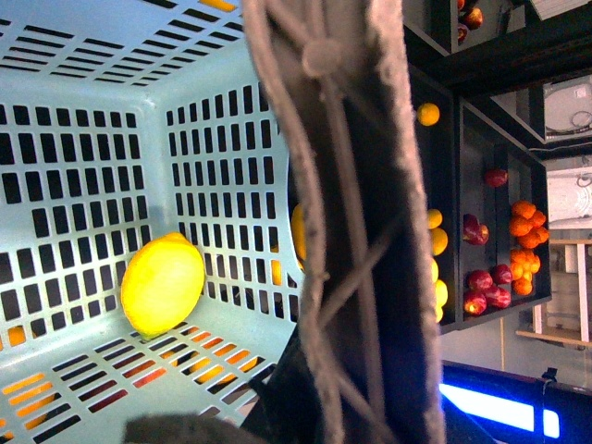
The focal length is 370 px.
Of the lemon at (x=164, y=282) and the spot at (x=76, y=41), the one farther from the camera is the lemon at (x=164, y=282).
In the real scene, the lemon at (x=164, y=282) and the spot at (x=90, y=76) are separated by 6 in, point to point.
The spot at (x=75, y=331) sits 11 in from the camera.
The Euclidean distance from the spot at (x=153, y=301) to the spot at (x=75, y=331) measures 3 in.
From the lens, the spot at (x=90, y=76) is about 10 in away.
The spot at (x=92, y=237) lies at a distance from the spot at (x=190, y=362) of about 5 in.
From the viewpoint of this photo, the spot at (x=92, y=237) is 12 in away.
